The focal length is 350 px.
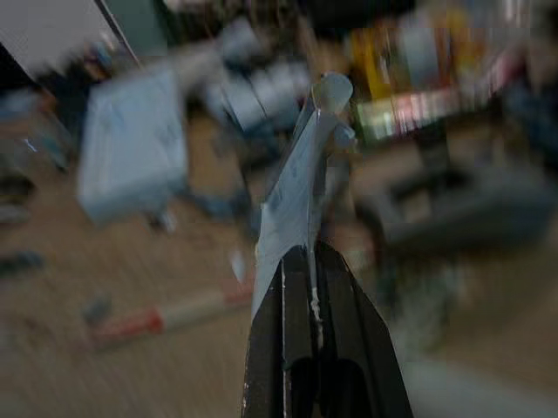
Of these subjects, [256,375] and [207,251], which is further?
[207,251]

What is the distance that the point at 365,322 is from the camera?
7.3cm

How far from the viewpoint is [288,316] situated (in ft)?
0.240

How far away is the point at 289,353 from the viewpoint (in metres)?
0.066

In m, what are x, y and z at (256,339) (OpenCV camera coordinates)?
(-0.005, 0.028, 0.074)

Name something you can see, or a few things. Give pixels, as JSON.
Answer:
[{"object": "wrapper", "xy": [296, 183]}]

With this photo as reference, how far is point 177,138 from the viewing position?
39.4 cm

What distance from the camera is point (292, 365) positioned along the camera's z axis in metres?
0.064

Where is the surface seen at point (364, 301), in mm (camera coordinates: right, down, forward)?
(19, 22, 79)

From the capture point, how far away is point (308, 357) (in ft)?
0.214

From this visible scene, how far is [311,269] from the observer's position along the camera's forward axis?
86 mm

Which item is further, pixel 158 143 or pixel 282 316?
pixel 158 143

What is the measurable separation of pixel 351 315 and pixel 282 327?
0.015m

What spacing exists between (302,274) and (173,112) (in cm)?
38.9

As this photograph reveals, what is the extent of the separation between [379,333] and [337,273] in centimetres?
1.7

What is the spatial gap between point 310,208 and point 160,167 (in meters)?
0.296

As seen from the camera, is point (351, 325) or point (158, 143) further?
point (158, 143)

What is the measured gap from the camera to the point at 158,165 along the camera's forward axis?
1.216 feet
